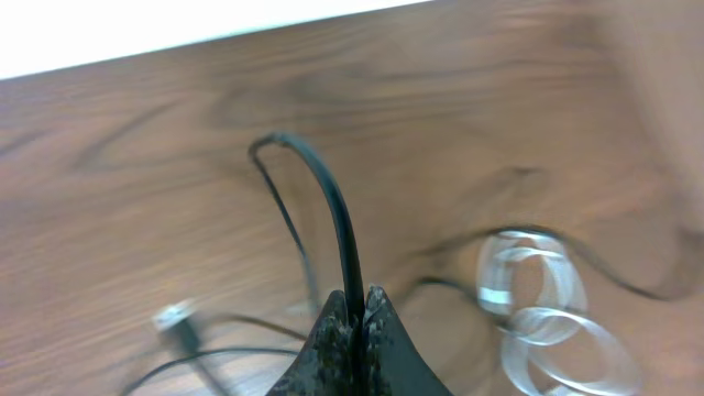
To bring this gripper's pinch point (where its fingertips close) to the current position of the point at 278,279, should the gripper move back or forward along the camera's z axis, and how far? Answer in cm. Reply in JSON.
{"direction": "forward", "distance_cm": 26.2}

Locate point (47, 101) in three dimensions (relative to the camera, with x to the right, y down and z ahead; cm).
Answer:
(-29.7, -9.4, 34.9)

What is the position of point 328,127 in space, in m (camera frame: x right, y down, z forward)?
(-0.023, -0.078, 0.400)

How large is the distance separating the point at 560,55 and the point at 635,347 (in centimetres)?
38.1

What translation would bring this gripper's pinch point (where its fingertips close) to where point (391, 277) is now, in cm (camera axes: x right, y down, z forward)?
(4.5, 5.1, 28.5)

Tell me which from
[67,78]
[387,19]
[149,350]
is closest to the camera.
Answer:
[149,350]

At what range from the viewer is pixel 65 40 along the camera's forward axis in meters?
0.332

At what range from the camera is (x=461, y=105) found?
439mm

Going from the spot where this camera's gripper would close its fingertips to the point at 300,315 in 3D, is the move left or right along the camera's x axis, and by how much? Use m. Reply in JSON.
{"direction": "left", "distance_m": 0.047}

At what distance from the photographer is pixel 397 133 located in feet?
1.361

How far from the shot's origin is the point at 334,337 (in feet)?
0.242

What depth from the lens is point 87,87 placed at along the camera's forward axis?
359 mm

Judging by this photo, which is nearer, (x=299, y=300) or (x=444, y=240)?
(x=299, y=300)

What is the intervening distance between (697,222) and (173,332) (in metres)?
0.651

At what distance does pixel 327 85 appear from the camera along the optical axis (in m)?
0.410

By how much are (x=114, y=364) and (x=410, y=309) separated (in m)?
0.283

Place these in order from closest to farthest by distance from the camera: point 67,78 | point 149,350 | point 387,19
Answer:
1. point 149,350
2. point 67,78
3. point 387,19

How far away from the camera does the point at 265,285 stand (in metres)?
0.354

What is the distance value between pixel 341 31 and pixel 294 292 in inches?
12.04

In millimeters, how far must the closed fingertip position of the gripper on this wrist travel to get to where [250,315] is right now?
280

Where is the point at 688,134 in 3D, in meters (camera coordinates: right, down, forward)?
(0.442, -0.080, 0.461)

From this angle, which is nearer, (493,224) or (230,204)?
(230,204)

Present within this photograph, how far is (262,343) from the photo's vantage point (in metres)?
0.343

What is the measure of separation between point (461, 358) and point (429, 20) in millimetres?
406

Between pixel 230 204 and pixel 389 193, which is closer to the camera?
pixel 230 204

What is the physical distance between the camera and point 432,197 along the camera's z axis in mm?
407

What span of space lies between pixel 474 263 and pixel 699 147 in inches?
13.45
